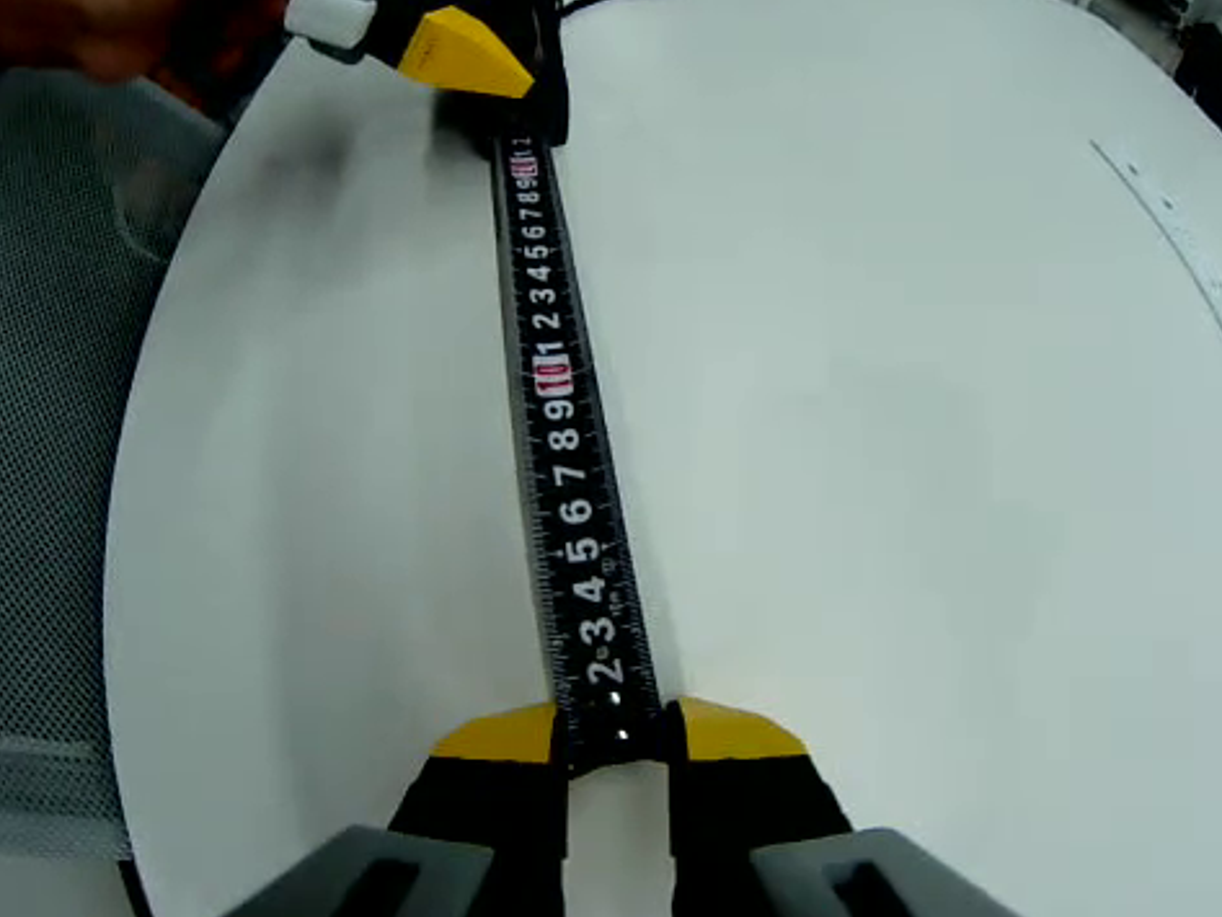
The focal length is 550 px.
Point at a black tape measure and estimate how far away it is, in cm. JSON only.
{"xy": [590, 608], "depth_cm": 11.7}
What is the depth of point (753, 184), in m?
0.192
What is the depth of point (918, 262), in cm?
17.5
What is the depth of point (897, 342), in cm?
16.1
